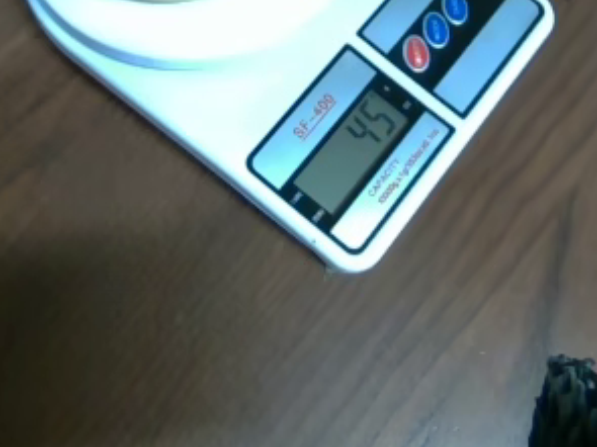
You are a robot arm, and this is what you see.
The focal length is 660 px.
### Jaw opening for the display at (x=371, y=126)? Answer in millimeters.
approx. 19 millimetres

### Could you work out the distance between the scale at (x=326, y=75) and the display at (x=371, y=126)? Answer in millimeters.
approx. 27 millimetres

